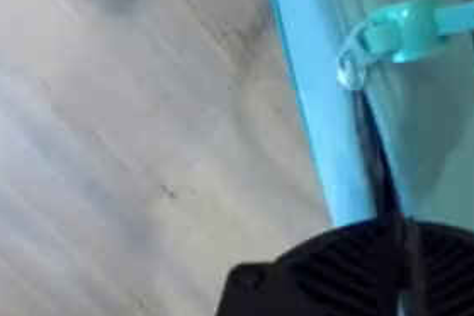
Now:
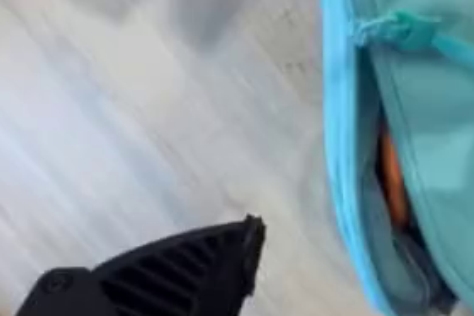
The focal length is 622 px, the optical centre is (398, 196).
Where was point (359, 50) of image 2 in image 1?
moved
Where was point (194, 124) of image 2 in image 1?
[114, 102]
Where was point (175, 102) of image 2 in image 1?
[89, 76]
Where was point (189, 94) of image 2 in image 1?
[104, 66]
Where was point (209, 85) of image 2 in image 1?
[129, 56]
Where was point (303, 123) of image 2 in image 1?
[245, 101]
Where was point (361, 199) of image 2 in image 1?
moved
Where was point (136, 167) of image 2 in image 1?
[48, 151]
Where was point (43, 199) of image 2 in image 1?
out of view
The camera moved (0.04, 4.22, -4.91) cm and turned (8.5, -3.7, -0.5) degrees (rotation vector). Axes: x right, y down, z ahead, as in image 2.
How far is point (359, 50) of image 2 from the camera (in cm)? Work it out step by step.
Match in image 1: it moved, so can't triangulate
Estimated depth ≈ 26.5 cm
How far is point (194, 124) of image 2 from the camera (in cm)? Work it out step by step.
Match in image 1: (114, 102)
Lens distortion: small
With the camera's turn undone = (114, 102) rotated by (-8.5, 3.7, 0.5) degrees = (165, 194)
Parallax in y = 194 - 124 = 70 px
Pixels from centre = 194 - 196 = -2 px
Depth = (focal length · move down - pixels from centre · move ahead) / parallax = (622 · 4.22 - (-2) · (-4.91)) / 70 = (2624.84 - 9.82) / 70 = 2615.02 / 70 = 37.4 cm
